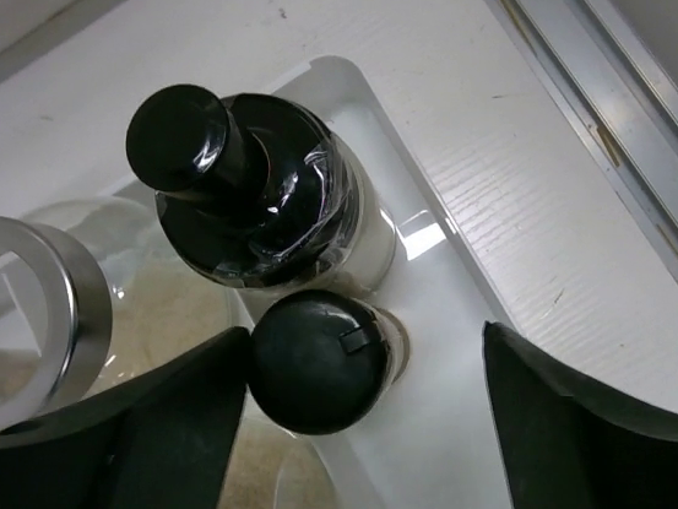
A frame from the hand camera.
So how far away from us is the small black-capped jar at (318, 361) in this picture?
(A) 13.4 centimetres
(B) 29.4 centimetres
A
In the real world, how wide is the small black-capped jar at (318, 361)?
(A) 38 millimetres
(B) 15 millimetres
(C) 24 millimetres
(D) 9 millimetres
A
